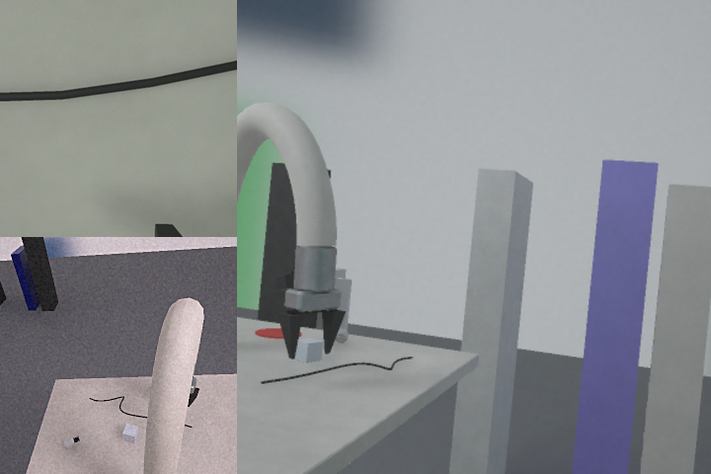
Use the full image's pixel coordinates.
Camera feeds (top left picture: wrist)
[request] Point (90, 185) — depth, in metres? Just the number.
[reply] 0.165
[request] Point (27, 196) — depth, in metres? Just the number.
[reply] 0.167
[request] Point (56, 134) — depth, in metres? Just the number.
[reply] 0.155
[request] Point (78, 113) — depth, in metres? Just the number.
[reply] 0.151
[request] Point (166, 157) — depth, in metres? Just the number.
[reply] 0.159
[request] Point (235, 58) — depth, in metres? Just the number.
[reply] 0.142
